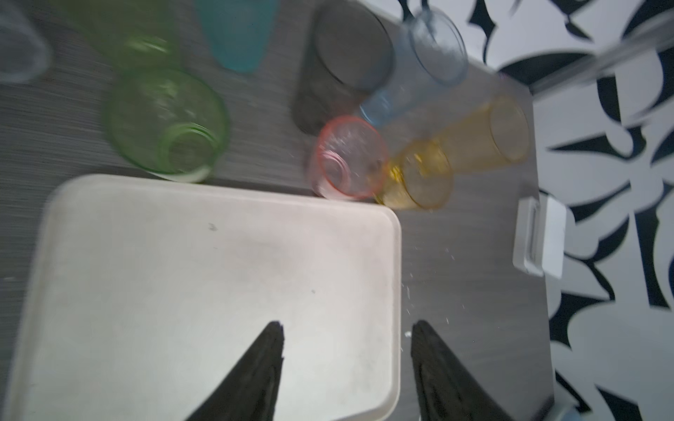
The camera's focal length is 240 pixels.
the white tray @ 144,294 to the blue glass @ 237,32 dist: 26 cm
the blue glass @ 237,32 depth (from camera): 23 cm
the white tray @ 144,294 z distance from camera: 23 cm
